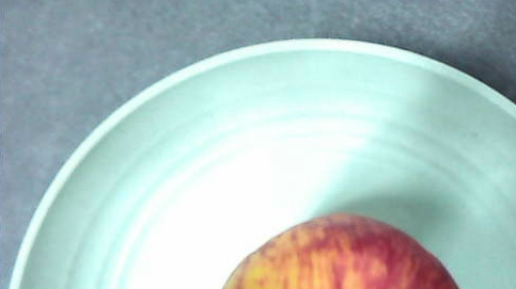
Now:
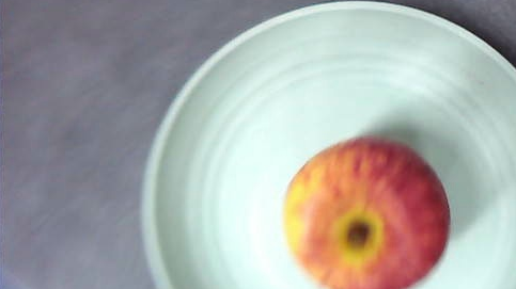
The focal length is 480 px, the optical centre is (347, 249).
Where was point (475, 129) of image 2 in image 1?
[481, 198]
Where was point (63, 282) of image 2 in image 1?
out of view
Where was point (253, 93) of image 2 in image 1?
[159, 181]
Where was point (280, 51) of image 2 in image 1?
[191, 120]
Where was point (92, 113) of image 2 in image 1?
out of view
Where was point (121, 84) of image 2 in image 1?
out of view
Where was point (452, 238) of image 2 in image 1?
out of view
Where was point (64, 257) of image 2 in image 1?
out of view
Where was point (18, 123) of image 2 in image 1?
out of view
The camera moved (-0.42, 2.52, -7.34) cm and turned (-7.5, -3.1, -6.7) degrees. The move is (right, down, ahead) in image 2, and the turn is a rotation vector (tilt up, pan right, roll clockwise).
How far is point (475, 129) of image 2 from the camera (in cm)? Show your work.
In image 1: (481, 198)
Lens distortion: small
Corrected for the turn = (481, 198) rotated by (7.5, 3.1, 6.7) degrees = (522, 150)
Shift in x = 522 - 475 = 47 px
Pixels from centre = 522 - 347 = 175 px
Depth = (focal length * move right - pixels from centre * move ahead) / shift = (480 * (-0.42) - 175 * (-7.34)) / 47 = (-201.6 - (-1284.5)) / 47 = 1082.9 / 47 = 23.0 cm
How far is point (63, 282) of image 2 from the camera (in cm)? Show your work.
In image 1: out of view, so can't triangulate
Depth by eye ≈ 27.2 cm
